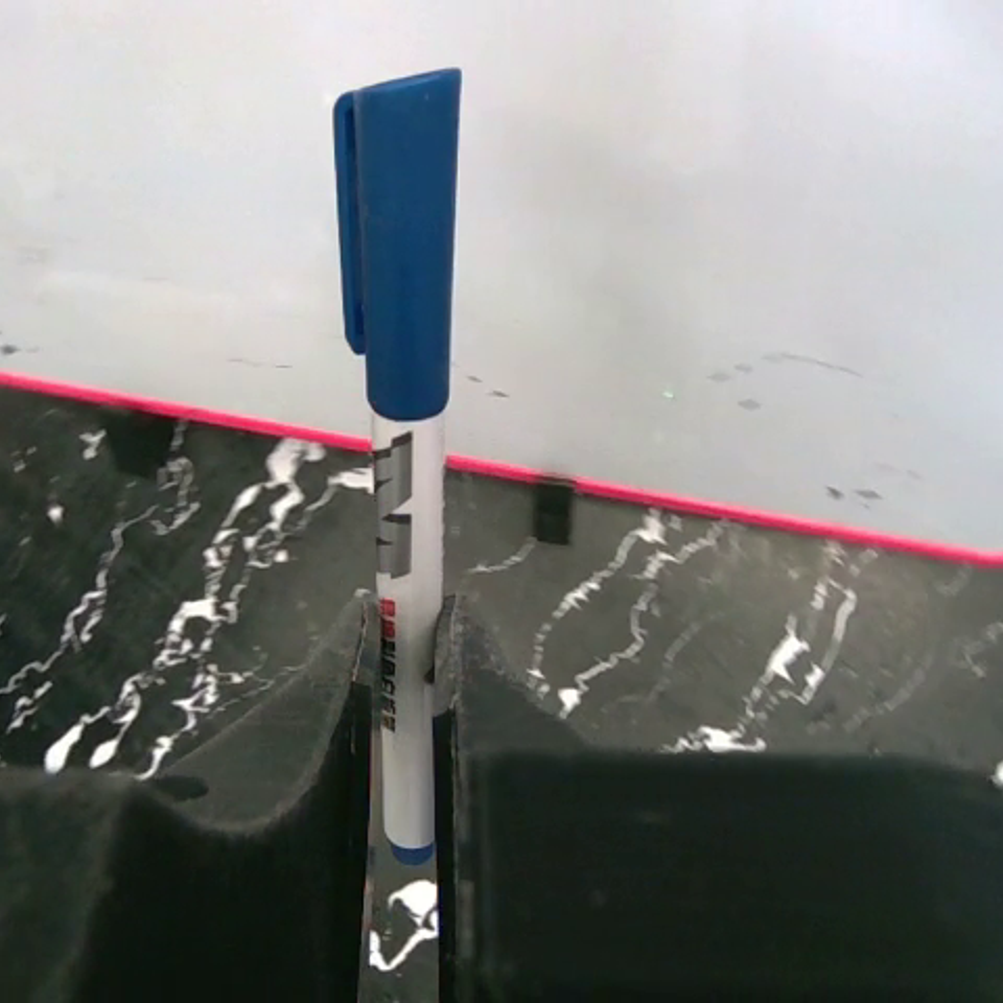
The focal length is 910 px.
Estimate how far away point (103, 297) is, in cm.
27.8
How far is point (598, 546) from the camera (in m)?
0.34
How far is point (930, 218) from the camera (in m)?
0.19
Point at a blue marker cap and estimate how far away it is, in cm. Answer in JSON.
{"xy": [402, 113], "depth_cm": 9.6}
